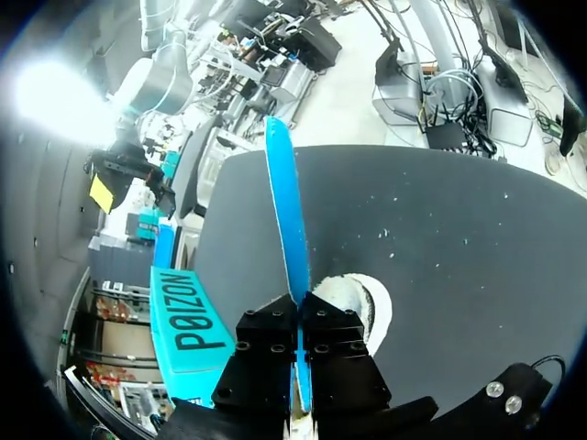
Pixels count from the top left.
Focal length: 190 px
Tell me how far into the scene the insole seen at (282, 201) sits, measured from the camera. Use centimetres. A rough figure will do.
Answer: Its depth is about 9 centimetres.
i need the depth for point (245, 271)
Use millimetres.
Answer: Roughly 353 millimetres from the viewpoint.
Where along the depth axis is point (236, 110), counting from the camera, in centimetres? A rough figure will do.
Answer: Around 251 centimetres.
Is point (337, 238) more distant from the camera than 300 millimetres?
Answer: nope
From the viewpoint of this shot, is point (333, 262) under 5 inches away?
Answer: nope
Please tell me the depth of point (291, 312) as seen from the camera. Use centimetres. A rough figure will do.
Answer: Maybe 9 centimetres.
